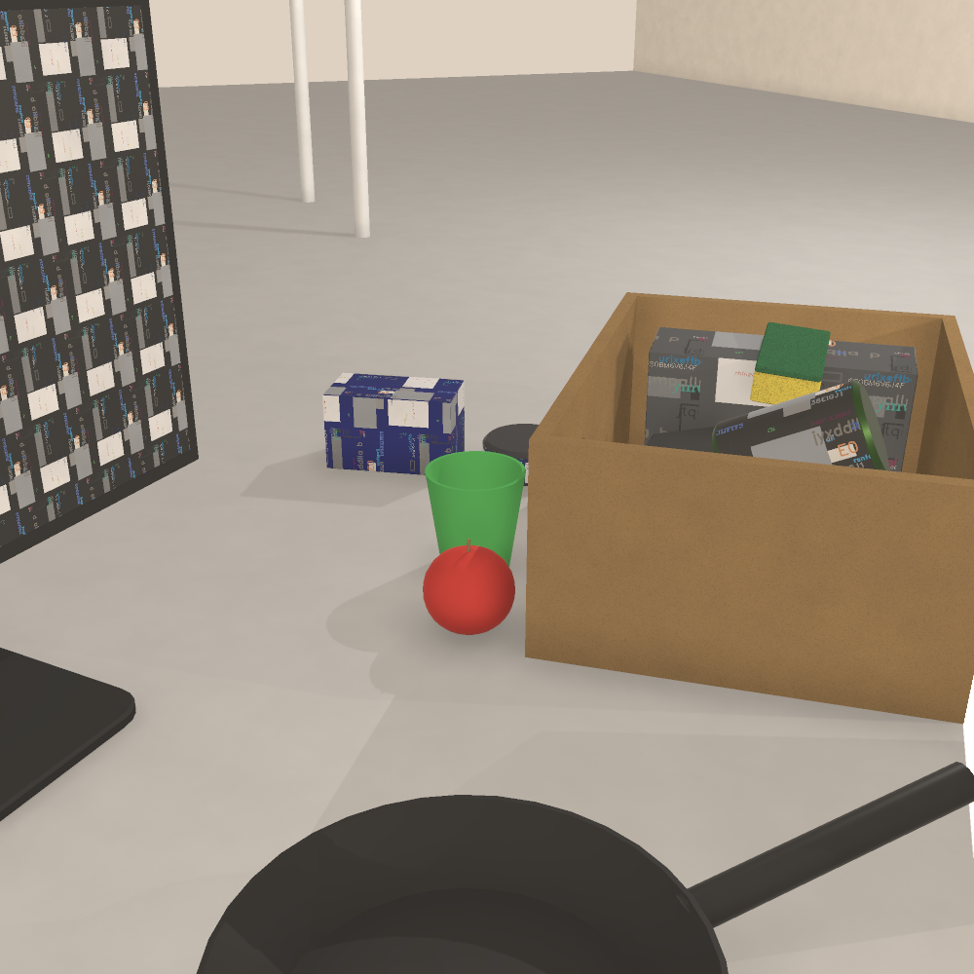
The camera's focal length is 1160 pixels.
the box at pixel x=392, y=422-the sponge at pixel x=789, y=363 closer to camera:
The sponge.
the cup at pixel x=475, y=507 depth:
91.0 cm.
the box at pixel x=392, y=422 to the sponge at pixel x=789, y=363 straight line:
38.0 cm.
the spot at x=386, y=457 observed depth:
114.2 cm.
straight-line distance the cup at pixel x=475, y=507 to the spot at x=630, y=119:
317.7 cm.
